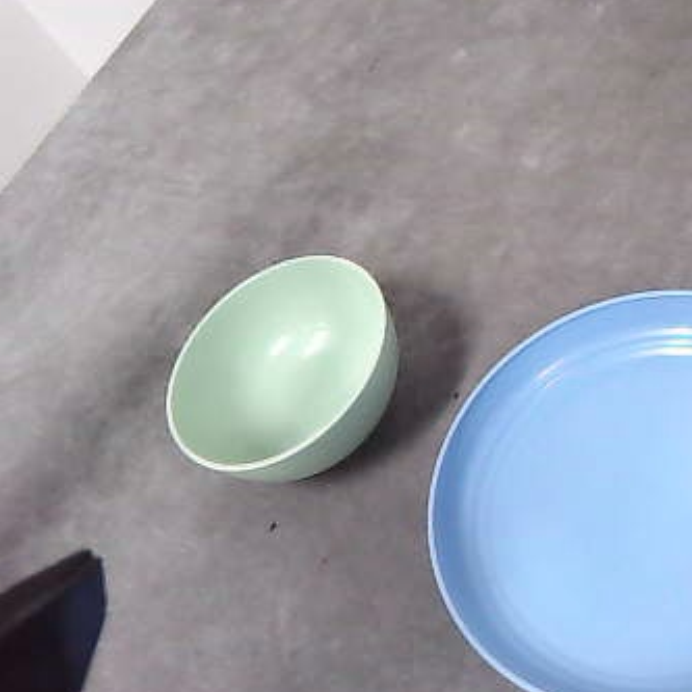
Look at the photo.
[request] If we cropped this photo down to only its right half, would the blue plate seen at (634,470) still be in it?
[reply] yes
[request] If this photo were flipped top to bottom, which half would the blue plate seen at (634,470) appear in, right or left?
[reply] right
